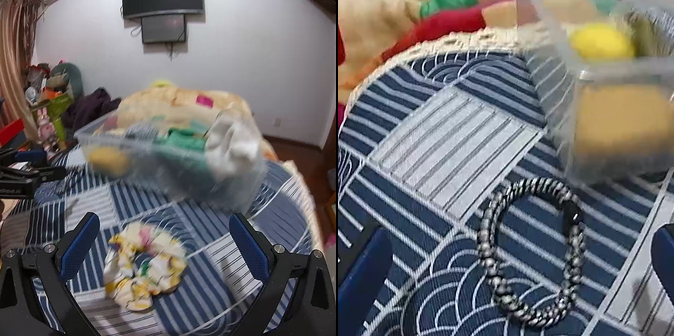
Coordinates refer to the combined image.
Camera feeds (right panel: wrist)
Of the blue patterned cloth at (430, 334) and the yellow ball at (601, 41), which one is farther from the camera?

the yellow ball

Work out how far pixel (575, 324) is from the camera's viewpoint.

That's 0.131 m.

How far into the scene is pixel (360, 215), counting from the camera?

Roughly 0.167 m from the viewpoint.

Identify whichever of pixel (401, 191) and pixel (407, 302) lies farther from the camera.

I'd go with pixel (401, 191).

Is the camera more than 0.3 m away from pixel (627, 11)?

nope

